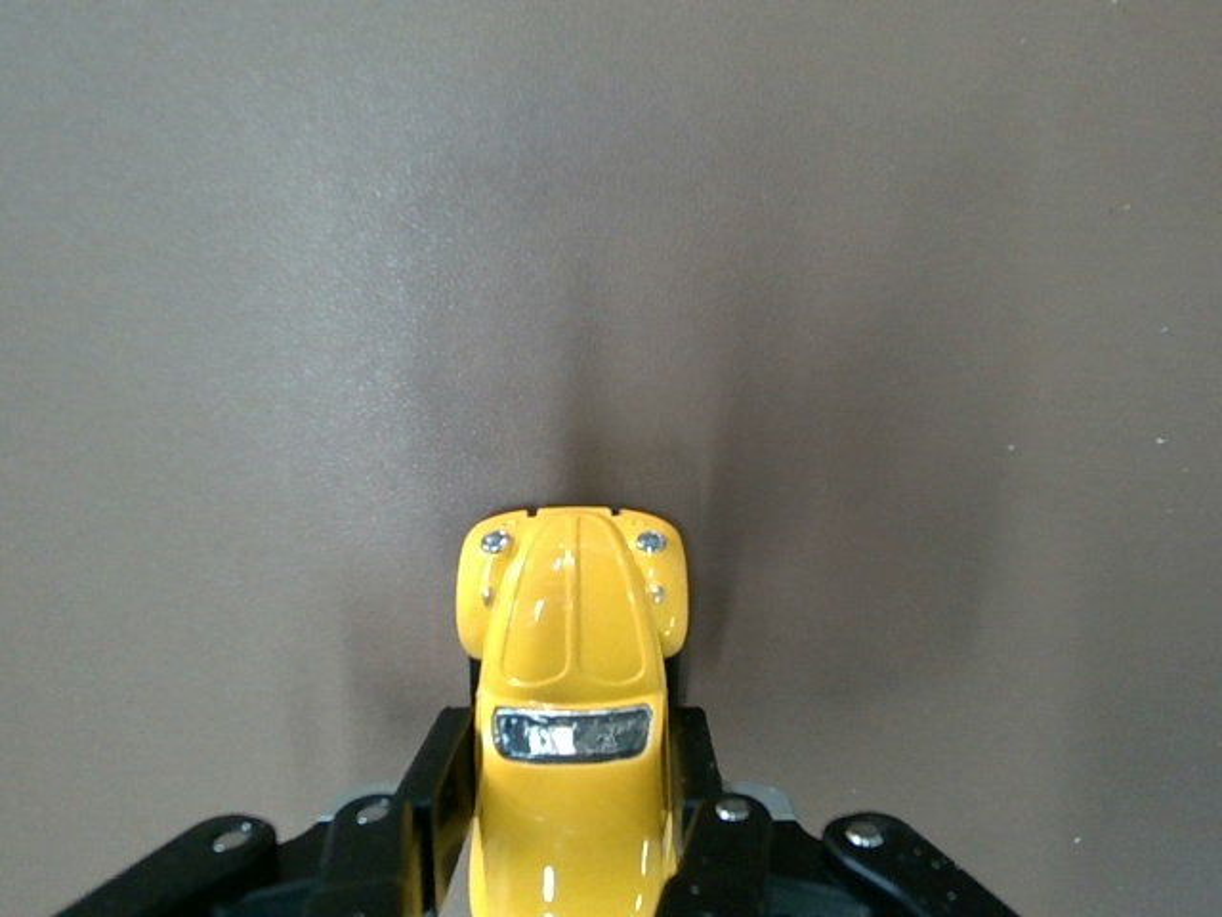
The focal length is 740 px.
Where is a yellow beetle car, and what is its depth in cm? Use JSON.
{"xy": [569, 591], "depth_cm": 14.0}
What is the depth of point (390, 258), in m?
0.152
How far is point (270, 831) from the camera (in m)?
0.112
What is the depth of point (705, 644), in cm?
16.9
